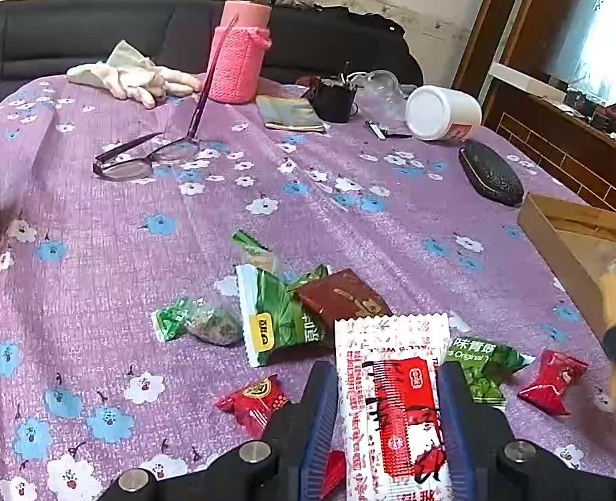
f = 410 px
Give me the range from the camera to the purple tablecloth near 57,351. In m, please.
0.184 m, roughly.

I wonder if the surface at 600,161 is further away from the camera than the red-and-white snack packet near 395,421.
Yes

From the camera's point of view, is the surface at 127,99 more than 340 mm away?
Yes

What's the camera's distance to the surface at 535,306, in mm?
Its depth is about 299 mm.

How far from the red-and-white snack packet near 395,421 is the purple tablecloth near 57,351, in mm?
Around 176 mm.

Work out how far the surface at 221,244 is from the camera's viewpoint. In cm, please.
Somewhere near 28.8 cm.

